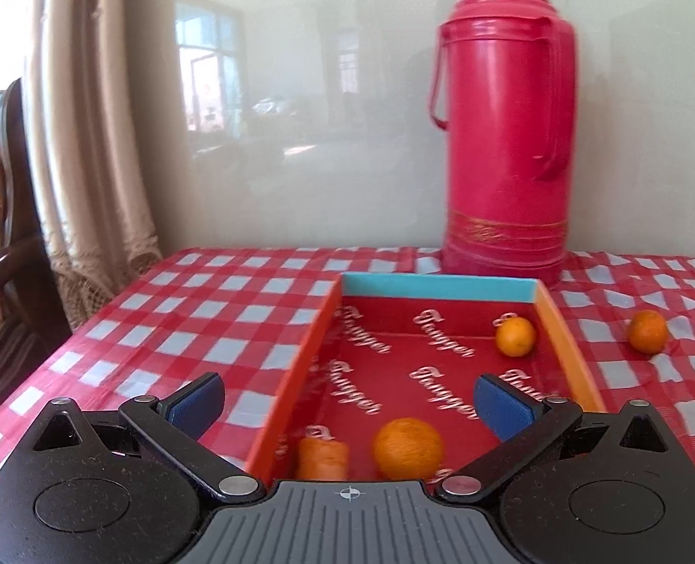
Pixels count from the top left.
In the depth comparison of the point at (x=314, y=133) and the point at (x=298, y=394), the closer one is the point at (x=298, y=394).
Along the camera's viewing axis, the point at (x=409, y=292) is 12.2 inches out.
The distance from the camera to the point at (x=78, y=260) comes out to 18.8 inches.
